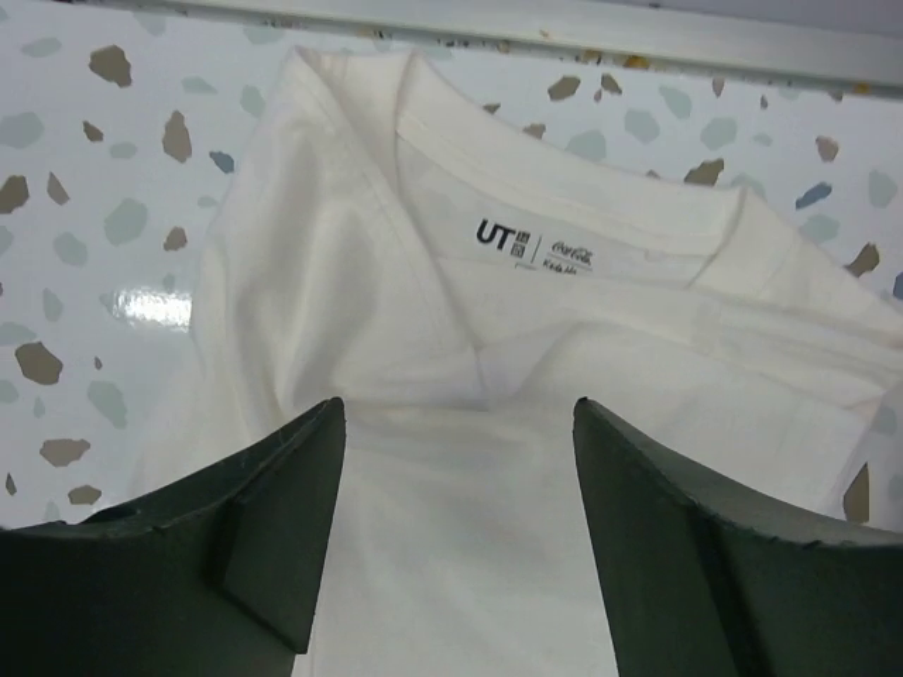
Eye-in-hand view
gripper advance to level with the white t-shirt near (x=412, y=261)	9.0 cm
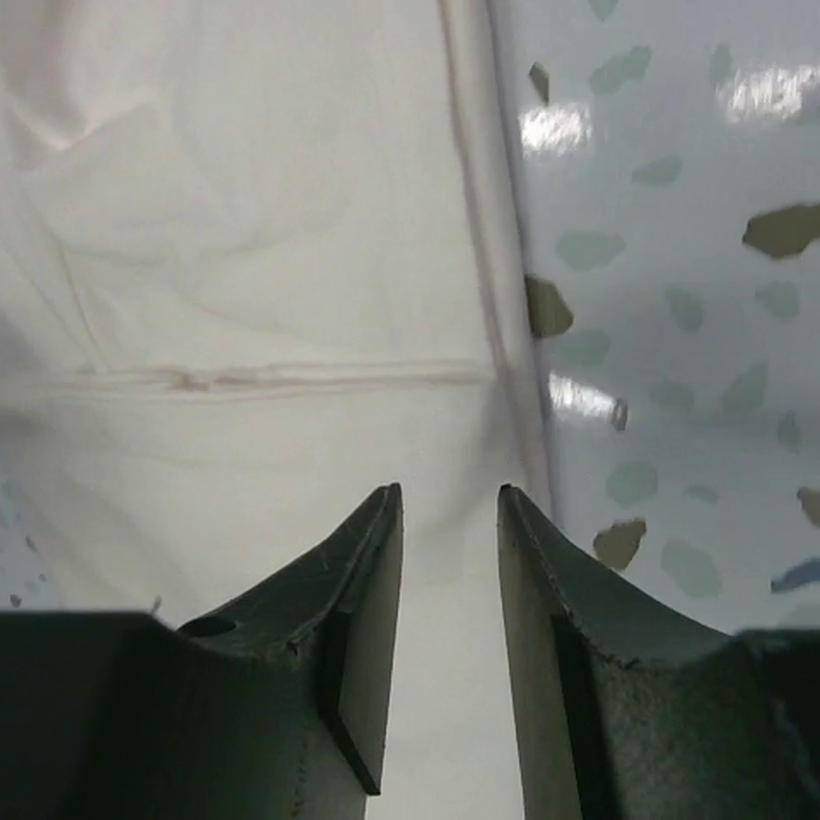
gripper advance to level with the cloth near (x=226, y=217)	10.4 cm
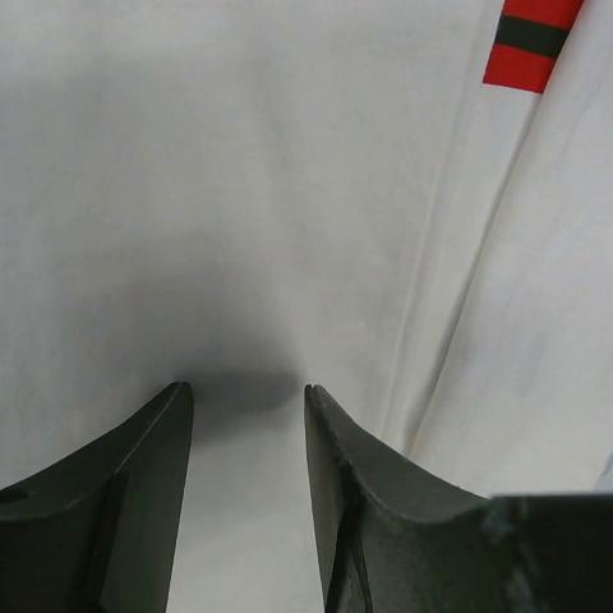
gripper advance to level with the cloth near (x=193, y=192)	2.8 cm
